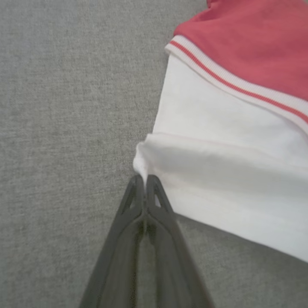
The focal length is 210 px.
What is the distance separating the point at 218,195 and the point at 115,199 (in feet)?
0.174

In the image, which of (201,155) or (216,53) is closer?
(201,155)

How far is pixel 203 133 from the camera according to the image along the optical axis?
11.7cm

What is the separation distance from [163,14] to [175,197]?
0.136 metres

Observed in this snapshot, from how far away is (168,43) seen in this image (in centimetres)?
14.4

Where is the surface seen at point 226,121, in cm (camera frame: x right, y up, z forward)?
(4.1, 1.8, 12.1)

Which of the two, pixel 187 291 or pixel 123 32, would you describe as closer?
pixel 187 291

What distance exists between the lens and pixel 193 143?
10.6 centimetres

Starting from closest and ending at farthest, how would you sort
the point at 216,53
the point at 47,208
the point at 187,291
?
the point at 187,291
the point at 47,208
the point at 216,53

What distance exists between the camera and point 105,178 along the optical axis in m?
0.101

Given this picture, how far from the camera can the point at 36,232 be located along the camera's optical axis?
0.283ft

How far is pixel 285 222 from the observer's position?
0.107m

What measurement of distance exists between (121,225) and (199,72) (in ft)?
0.339

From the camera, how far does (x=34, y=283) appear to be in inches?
3.15

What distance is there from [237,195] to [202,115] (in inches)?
1.90

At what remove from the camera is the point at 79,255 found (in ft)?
0.286

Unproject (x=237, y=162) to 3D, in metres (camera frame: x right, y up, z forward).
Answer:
(0.042, -0.005, 0.107)

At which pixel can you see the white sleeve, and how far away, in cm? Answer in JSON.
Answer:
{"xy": [234, 179], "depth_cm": 10.9}
